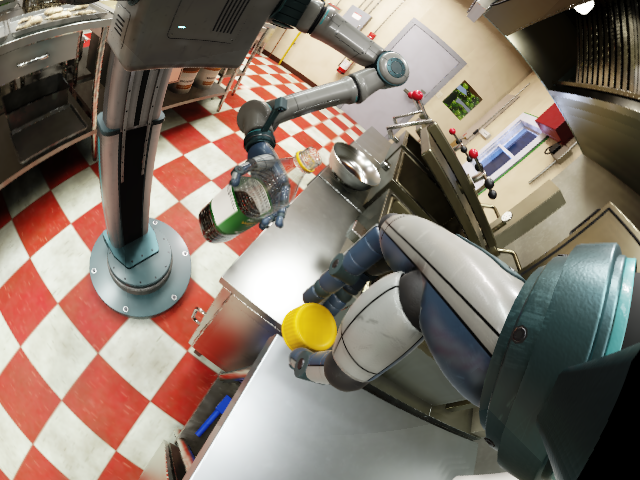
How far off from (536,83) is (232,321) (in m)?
4.161

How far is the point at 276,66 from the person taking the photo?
360.9cm

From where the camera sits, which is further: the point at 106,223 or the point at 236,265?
the point at 106,223

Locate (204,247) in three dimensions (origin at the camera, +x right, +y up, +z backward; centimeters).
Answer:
(-64.0, -4.2, -127.9)

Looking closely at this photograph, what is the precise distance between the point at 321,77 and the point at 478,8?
3.600m

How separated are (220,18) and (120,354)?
1.196 metres

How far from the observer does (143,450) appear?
1.859ft

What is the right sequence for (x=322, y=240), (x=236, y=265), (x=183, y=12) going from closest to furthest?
(x=183, y=12)
(x=236, y=265)
(x=322, y=240)

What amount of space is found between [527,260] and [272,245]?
138.7 cm

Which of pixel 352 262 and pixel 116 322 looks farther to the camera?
pixel 116 322

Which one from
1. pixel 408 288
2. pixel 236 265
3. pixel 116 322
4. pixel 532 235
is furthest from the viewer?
pixel 532 235

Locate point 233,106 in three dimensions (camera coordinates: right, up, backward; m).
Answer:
(-0.878, 1.356, -2.175)

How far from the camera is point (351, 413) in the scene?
16.19 inches

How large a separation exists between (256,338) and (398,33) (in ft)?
14.276

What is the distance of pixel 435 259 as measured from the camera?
0.075 metres

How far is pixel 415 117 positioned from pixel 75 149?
4330 mm

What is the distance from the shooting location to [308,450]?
32.5cm

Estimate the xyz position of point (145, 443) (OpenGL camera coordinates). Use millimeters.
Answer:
(-715, -834, -592)

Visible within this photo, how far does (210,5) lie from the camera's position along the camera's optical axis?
233mm

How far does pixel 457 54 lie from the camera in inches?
104.72

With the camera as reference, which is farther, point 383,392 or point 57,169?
point 57,169

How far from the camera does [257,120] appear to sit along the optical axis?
0.441m

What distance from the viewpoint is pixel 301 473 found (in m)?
0.291
